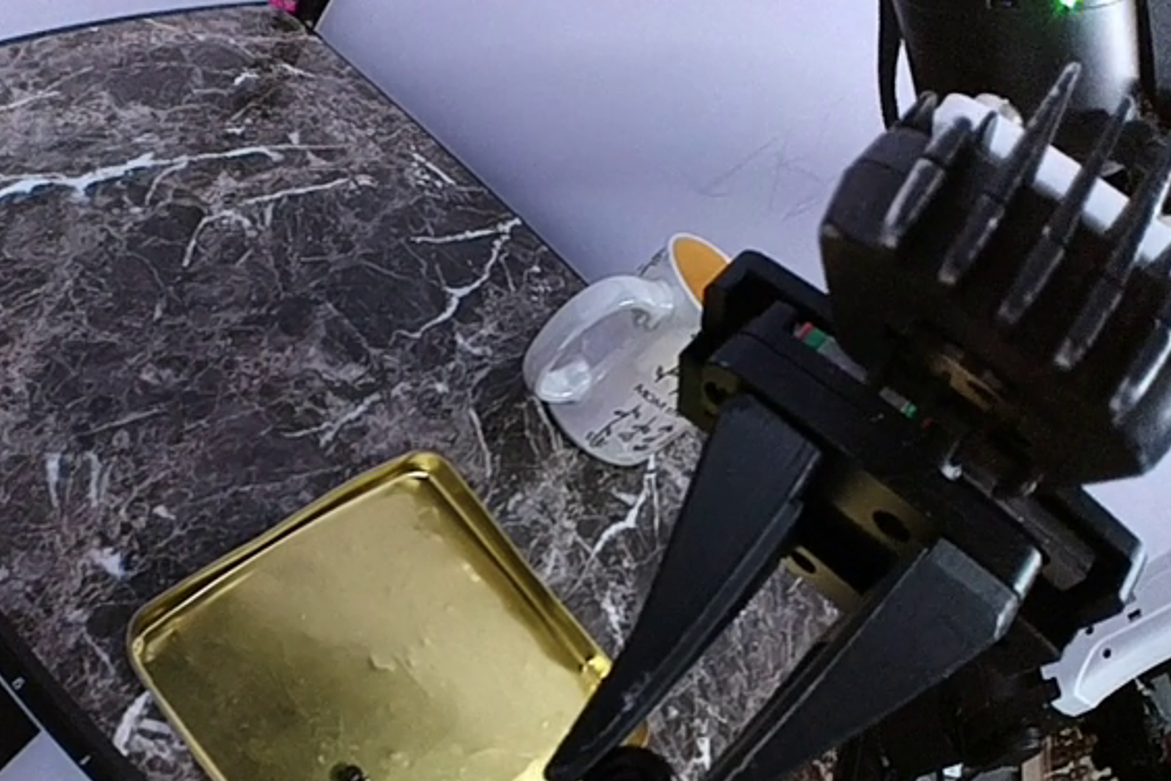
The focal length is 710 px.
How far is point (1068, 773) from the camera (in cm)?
60.3
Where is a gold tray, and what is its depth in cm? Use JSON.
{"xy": [380, 636], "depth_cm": 28.0}
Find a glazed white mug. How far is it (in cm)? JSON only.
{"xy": [601, 362], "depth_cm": 37.6}
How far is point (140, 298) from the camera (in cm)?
27.9
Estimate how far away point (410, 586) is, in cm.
30.0
